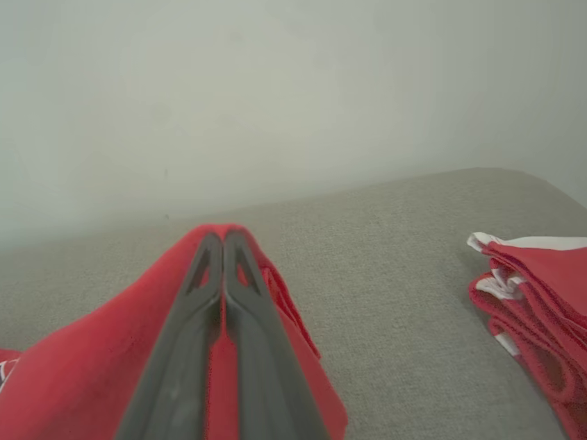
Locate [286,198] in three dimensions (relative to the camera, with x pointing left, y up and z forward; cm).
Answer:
(1.3, 3.8, 60.6)

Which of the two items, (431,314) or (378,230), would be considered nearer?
(431,314)

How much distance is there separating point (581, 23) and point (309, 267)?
0.52 meters

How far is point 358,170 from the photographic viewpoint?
59.7 centimetres

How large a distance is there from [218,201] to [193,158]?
0.09 metres

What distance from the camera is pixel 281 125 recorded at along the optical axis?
53.0 cm

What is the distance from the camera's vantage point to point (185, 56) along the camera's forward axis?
0.45m

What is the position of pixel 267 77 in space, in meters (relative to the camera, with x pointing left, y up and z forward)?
(0.037, 0.202, 0.487)

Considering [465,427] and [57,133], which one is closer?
[465,427]

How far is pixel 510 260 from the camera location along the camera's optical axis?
0.28 m

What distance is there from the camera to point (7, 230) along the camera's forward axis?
21.76 inches

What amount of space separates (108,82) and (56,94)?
0.08 metres

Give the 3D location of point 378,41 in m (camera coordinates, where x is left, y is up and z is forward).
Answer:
(-0.112, 0.240, 0.485)

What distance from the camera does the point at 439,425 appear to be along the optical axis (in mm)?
226

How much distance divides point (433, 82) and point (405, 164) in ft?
0.42

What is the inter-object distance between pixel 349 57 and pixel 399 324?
371 mm

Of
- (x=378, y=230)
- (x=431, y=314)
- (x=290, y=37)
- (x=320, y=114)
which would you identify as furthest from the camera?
(x=320, y=114)

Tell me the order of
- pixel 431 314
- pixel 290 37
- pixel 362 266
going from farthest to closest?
pixel 290 37
pixel 362 266
pixel 431 314

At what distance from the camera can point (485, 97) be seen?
1.826 feet

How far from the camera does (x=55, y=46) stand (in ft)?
1.34

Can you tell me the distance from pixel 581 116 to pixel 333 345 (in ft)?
1.94

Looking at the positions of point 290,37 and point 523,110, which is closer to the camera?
point 290,37

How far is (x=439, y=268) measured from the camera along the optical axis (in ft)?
1.08
